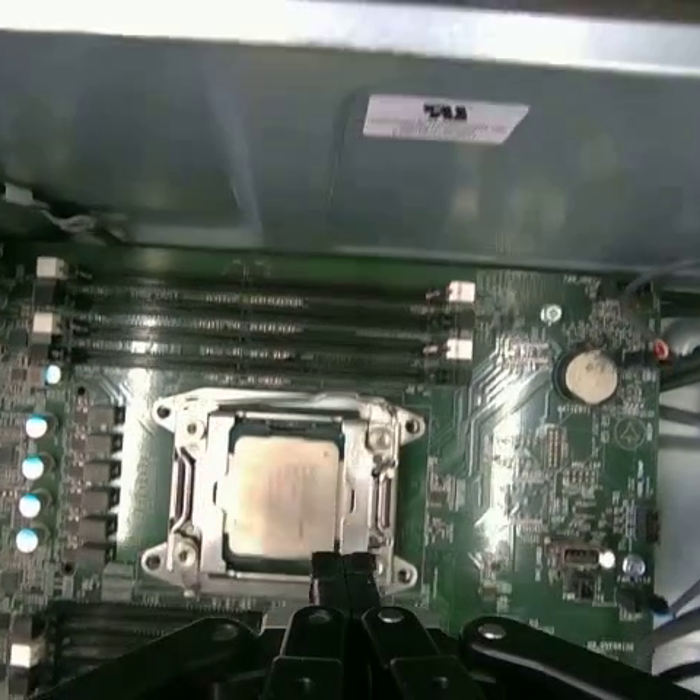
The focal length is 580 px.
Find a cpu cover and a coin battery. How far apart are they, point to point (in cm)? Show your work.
Cpu cover: at (279, 428), depth ~ 21.5 cm
Coin battery: at (588, 375), depth ~ 21.7 cm
Gap in the image plane ~ 11.8 cm
Depth gap = 21.7 - 21.5 = 0.2 cm
Total distance = sqrt(gap in the image plane**2 + depth gap**2) = sqrt(11.8**2 + 0.2**2) = 11.8 cm
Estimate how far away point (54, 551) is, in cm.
21.4
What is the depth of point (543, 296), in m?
0.224
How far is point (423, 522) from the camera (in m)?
0.218
